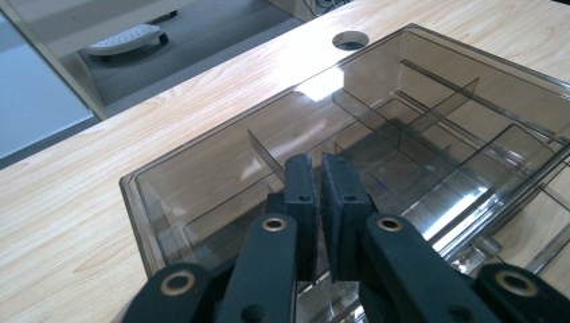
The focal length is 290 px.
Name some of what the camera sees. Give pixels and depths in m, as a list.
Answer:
- box lid (403,115): 0.266 m

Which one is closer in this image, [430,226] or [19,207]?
[430,226]

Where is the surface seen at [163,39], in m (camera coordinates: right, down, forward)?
(-0.679, -0.677, 1.615)

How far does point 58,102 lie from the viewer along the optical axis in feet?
3.630

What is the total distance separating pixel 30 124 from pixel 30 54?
10.52 inches

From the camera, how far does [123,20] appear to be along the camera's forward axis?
1.103 m

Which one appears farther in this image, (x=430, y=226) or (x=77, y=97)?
(x=77, y=97)

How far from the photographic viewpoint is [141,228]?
0.140 metres

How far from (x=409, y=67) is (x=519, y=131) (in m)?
0.089

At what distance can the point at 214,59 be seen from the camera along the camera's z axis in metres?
1.440

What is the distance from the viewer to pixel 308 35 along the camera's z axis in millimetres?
419

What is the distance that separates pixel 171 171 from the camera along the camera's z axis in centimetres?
17.4

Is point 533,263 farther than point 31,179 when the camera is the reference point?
No

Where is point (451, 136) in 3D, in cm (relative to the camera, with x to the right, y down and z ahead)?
(13.6, -2.0, 23.9)

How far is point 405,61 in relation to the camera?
0.233 meters

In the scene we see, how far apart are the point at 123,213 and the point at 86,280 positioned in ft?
0.200

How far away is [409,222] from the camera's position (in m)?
0.070

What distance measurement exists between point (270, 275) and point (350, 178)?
46 mm
